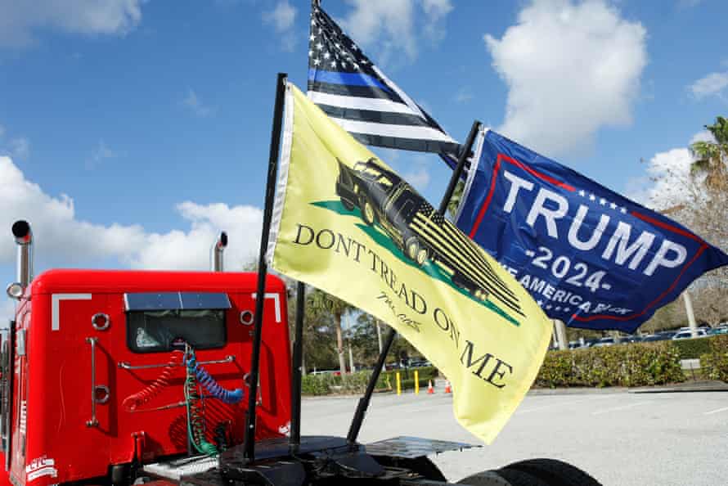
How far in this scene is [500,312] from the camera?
278 cm

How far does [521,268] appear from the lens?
410cm

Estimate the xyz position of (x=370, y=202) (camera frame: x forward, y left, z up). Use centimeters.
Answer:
(286, -3, 19)

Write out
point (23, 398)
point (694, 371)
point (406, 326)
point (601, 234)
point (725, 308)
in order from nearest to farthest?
point (406, 326), point (601, 234), point (23, 398), point (694, 371), point (725, 308)

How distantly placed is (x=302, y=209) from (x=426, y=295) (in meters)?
0.66

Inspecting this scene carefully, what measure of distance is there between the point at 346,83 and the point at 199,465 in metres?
2.59

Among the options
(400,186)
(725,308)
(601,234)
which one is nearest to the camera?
(400,186)

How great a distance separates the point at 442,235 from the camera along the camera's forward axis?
294 cm

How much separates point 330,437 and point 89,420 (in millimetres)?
1710

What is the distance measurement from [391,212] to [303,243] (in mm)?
452

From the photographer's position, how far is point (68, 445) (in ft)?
13.5

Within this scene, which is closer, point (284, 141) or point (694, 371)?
point (284, 141)

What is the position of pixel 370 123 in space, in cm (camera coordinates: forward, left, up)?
(404, -4, 77)

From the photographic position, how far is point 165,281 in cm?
471

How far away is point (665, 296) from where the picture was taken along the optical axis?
404 cm

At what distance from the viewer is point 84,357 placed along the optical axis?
4266 mm

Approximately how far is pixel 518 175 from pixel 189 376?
8.74 ft

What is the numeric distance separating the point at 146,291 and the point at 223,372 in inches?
33.6

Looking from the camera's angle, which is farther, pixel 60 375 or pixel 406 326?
pixel 60 375

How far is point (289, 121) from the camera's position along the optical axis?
9.46 ft

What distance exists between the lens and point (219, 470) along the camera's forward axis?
3.07 metres

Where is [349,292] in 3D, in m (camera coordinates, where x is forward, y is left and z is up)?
(2.59, 0.06, -0.21)

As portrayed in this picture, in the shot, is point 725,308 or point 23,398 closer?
point 23,398
